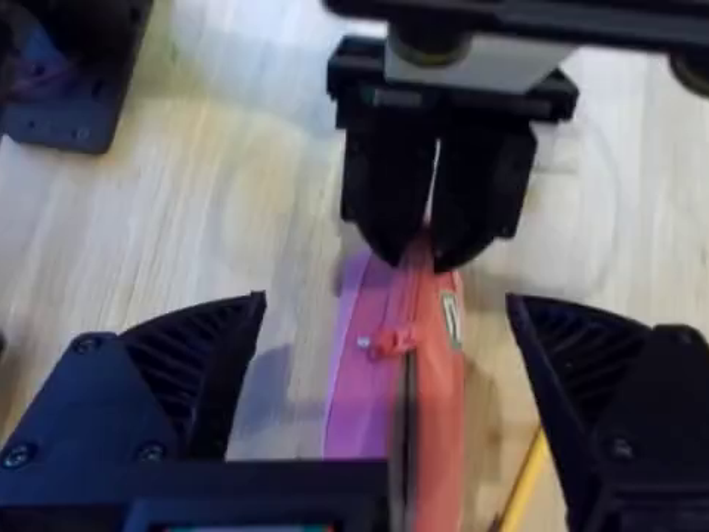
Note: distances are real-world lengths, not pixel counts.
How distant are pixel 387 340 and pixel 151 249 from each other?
0.188 m

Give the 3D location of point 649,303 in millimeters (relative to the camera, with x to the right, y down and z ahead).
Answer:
(212, 27, 380)

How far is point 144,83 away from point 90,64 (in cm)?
3.6

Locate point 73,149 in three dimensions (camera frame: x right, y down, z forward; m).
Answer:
(-0.194, -0.080, 0.382)

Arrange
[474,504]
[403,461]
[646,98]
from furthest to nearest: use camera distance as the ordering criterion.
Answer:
[646,98]
[474,504]
[403,461]

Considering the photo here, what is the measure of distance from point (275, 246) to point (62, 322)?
14.6cm

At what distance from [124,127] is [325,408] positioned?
24.2 centimetres

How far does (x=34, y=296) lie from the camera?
36.6 centimetres

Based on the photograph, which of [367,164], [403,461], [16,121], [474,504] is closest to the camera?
[367,164]

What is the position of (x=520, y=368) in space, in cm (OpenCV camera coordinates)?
(11.5, 7.1, 36.8)

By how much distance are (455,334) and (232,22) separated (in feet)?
0.940

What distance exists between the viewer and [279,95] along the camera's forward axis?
399 mm

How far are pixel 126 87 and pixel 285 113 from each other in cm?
11.4

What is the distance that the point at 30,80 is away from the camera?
386 millimetres

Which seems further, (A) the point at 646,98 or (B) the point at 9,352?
(A) the point at 646,98

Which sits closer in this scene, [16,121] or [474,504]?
[474,504]

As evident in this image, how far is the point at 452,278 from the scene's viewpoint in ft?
1.016

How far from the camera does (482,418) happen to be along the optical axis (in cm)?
36.2

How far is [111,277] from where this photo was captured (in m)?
0.370

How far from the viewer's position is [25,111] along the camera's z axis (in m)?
0.381

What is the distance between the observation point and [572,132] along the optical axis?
1.318ft

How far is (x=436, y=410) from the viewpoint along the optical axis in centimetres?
28.6

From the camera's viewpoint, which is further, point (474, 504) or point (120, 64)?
point (120, 64)
